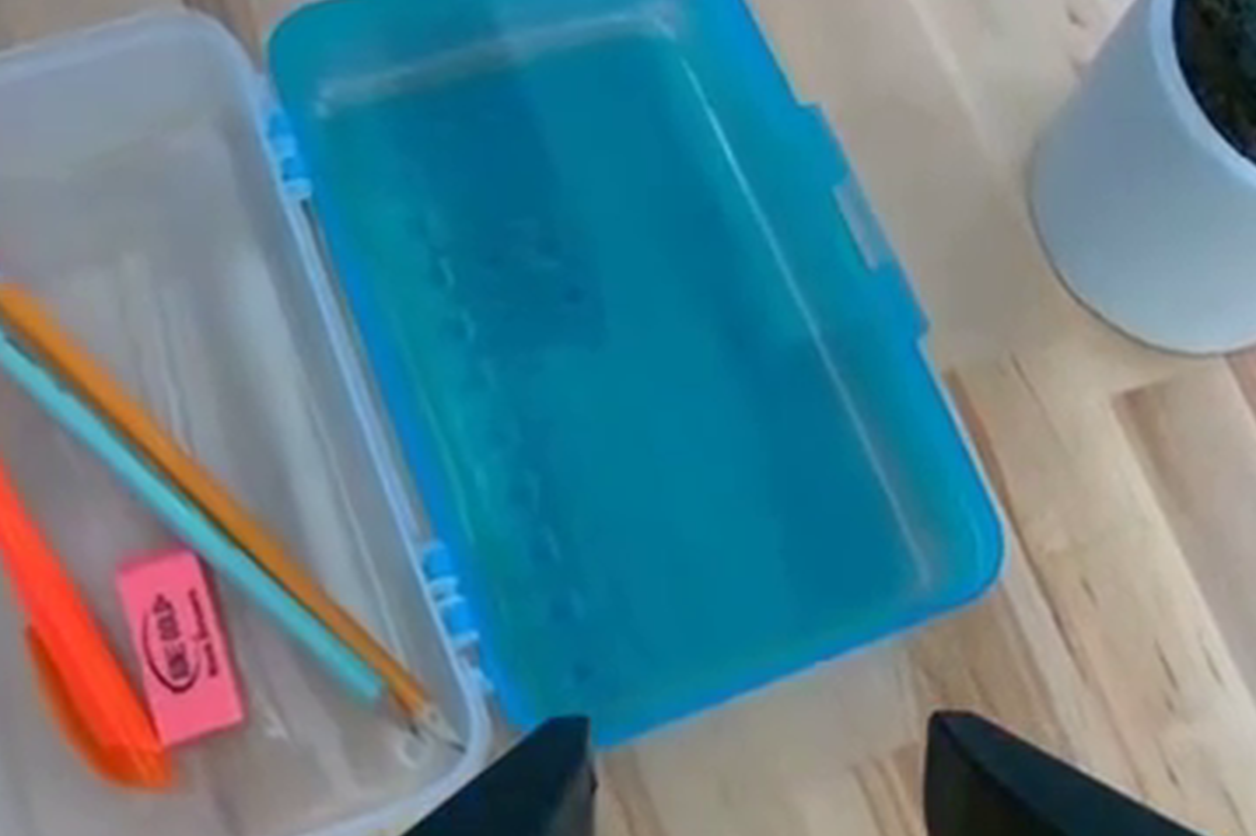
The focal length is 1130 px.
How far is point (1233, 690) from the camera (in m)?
0.32
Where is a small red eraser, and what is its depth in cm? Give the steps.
Position in the image: (176, 645)
Endpoints: (153, 553), (205, 734)
Size in the image = √((205 − 153)² + (734 − 553)²) = 188 px
Physical size ≈ 4.8 cm
Distance from the camera = focal length × physical size / size in the image = 1130 × 4.8 / 188 = 28.9 cm
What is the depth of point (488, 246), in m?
0.33
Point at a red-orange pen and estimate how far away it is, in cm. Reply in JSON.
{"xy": [22, 564], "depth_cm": 27.6}
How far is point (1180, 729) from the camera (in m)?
0.31
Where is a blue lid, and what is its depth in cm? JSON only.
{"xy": [617, 355], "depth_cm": 32.0}
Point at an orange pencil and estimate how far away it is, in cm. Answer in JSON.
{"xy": [141, 442], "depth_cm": 28.8}
